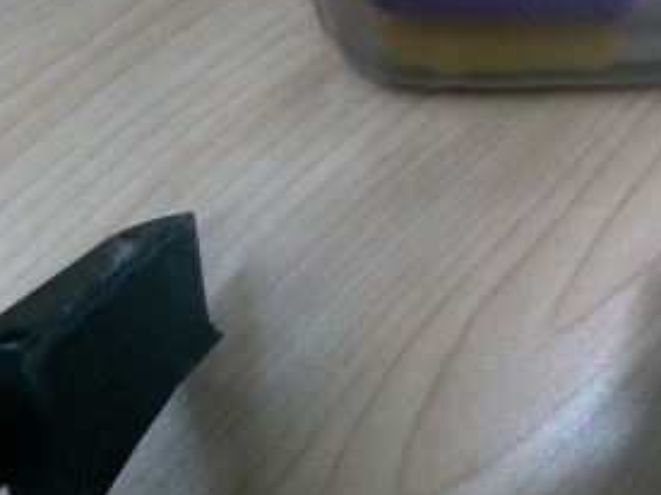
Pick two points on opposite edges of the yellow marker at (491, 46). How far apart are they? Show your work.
Actual span ≈ 4.9 cm
Opposite edges: (382, 43), (618, 50)
Span in pixels = √((618 - 382)² + (50 - 43)²) = 236 px
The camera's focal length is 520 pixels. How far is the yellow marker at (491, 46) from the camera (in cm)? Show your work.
Distance from the camera = focal length × actual span / span in pixels = 520 × 4.9 / 236 = 10.8 cm
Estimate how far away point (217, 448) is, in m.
0.089
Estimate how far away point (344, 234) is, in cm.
10.6
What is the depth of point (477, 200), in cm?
10.9
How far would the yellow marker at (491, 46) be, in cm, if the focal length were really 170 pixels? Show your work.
Distance from the camera = focal length × actual span / span in pixels = 170 × 4.9 / 236 = 3.5 cm
